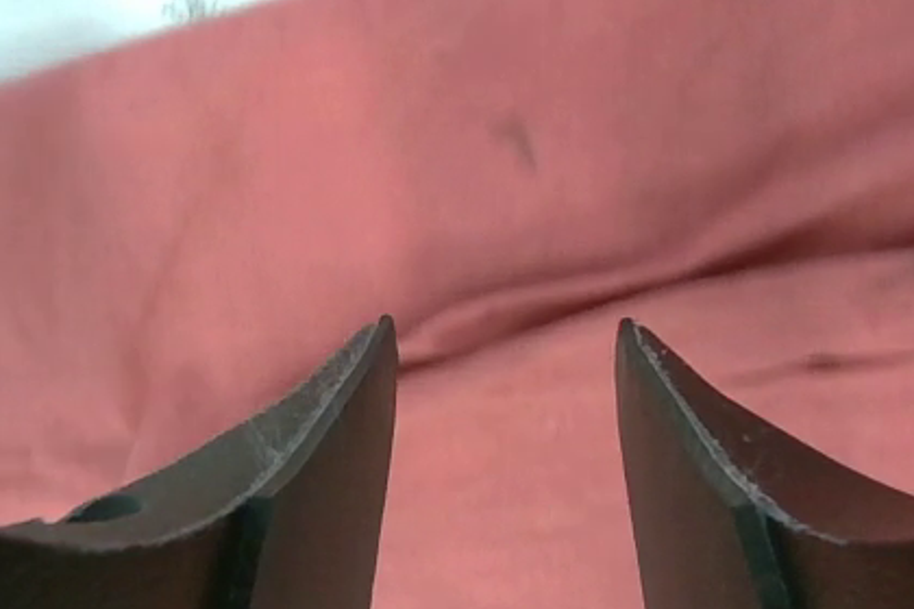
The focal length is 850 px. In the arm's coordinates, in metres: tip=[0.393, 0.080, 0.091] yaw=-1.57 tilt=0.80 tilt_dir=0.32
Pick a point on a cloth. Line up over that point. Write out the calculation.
Cloth: at (858, 101)
Where the gripper would land: (596, 276)
Gap right in the picture ≈ 0.062 m
Gap up in the picture ≈ 0.044 m
Picture right, in the arm's axes = (cos(yaw), sin(yaw)) = (cos(-1.57), sin(-1.57)) = (0.001, -1.000)
Picture up, in the arm's axes = (-sin(yaw), cos(yaw)) = (1.000, 0.001)
Move = gap right × picture right + gap up × picture up = 0.062 × (0.001, -1.000) + 0.044 × (1.000, 0.001) = (0.044, -0.062) m
Target = tip + move = (0.393, 0.080) + (0.044, -0.062) = (0.437, 0.018) m
Length of the move = √(0.044² + (-0.062)²) = 0.076 m
Lined up before the move (within 0.02 m)? 0.076 ≥ 0.02, so no
